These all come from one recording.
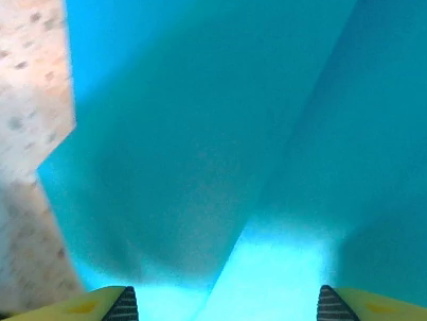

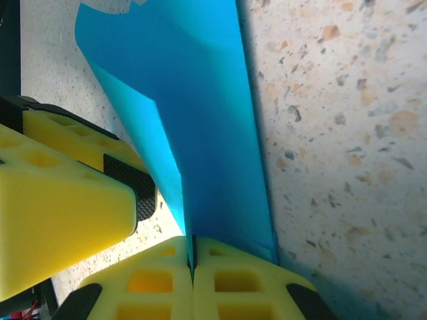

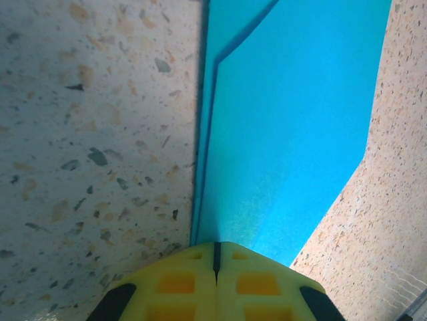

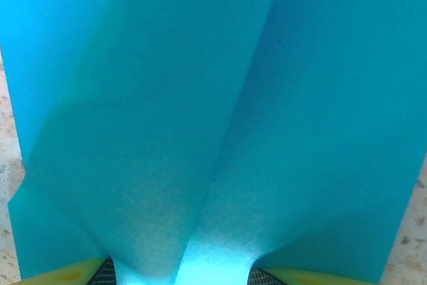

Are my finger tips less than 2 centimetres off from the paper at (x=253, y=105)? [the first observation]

No.

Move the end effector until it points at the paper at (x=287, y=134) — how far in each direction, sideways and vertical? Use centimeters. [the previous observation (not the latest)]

Move 2.5 centimetres to the right and 3.8 centimetres up to align with the paper at (x=287, y=134).

